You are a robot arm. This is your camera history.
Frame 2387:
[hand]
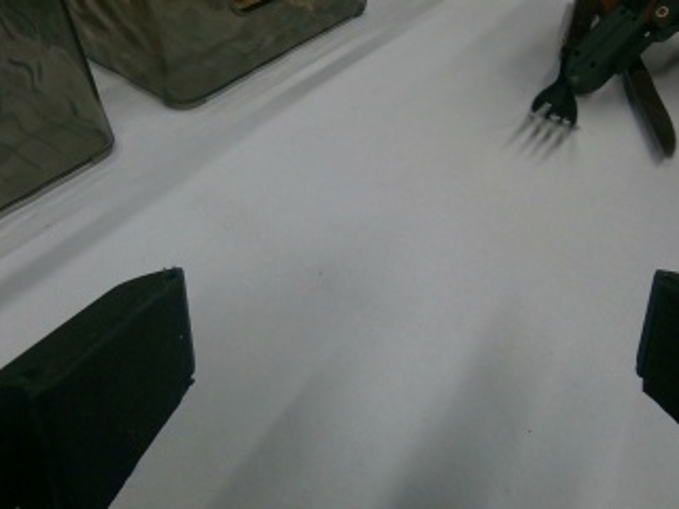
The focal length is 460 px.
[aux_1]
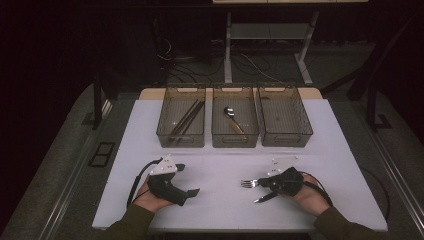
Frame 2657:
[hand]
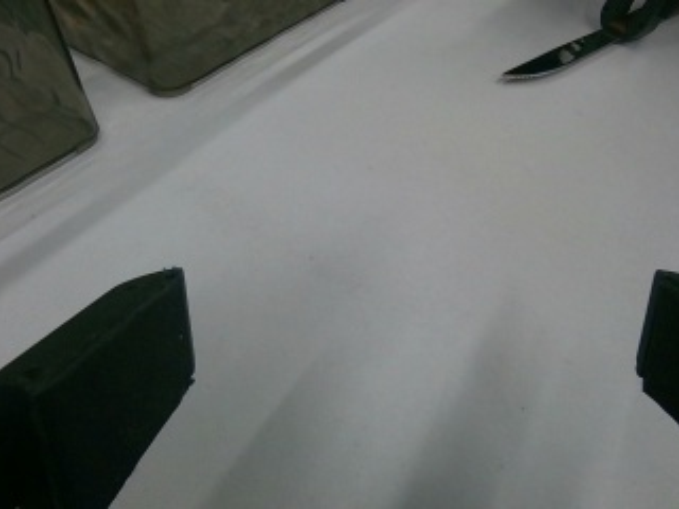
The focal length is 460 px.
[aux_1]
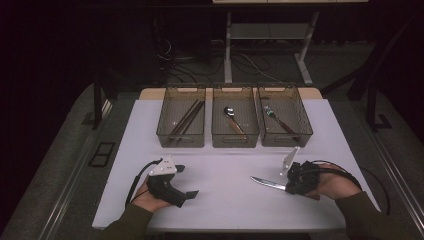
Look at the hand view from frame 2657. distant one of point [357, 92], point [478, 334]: point [357, 92]
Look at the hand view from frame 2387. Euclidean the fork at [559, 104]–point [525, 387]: 6.2in
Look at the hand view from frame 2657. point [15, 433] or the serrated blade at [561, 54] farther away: the serrated blade at [561, 54]
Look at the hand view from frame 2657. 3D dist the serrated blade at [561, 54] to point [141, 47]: 8.5in
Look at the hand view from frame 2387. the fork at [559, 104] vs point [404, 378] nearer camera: point [404, 378]
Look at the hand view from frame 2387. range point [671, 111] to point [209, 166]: 9.8in
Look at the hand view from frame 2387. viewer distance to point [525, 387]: 5.4in
